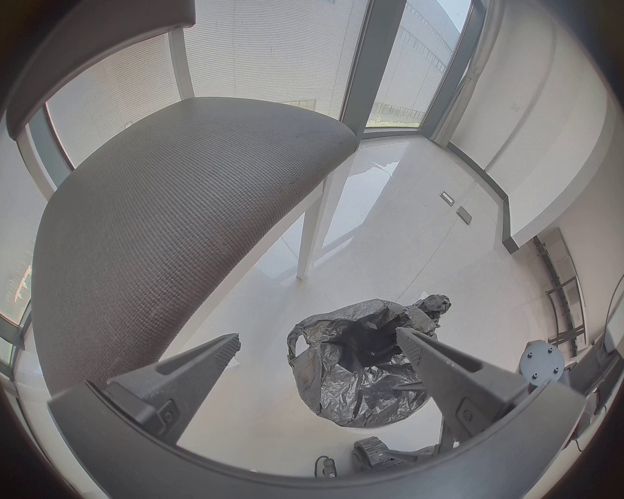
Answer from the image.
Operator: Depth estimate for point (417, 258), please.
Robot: 64.7 cm
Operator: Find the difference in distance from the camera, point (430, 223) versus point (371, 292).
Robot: 22.9 cm
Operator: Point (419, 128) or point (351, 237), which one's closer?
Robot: Point (351, 237)
